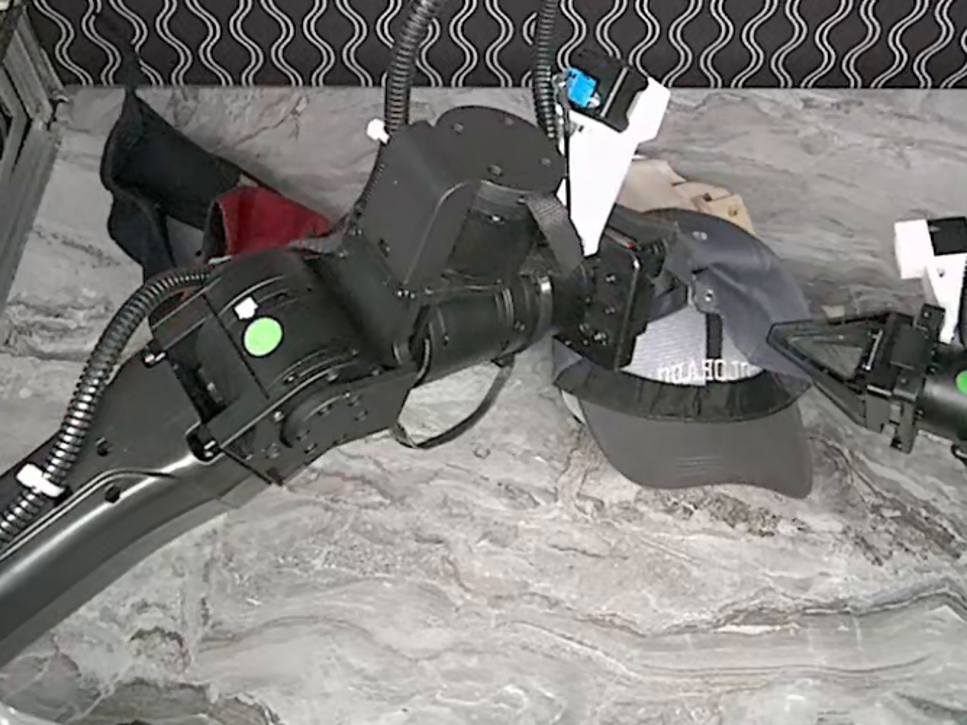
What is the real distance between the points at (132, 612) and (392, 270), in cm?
58.6
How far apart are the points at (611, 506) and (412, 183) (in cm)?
59.3
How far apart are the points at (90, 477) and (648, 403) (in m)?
0.48
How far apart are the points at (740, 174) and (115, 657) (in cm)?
75.5
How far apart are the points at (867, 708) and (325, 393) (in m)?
0.62
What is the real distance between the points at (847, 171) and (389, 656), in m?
0.68
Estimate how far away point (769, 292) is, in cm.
71.4
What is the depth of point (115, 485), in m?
0.40
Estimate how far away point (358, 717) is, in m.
0.82
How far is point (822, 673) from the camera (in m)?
0.84
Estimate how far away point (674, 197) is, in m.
1.02
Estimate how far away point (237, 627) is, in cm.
86.4
